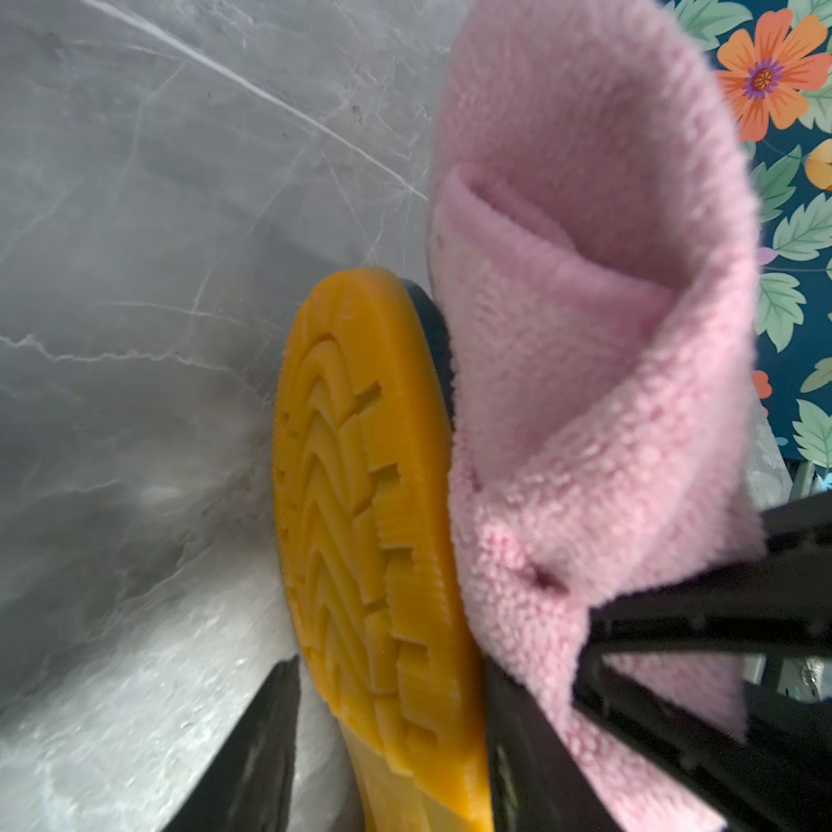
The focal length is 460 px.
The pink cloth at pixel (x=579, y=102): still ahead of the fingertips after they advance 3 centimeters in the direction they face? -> No.
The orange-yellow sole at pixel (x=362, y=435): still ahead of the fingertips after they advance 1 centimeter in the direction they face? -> Yes.
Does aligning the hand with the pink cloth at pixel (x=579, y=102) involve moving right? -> Yes.
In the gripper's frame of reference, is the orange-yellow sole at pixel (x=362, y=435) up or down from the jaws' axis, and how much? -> Up 4.3 centimeters.
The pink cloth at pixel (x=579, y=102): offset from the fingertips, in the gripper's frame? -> Right 2.5 centimeters, up 9.6 centimeters and forward 1.3 centimeters.
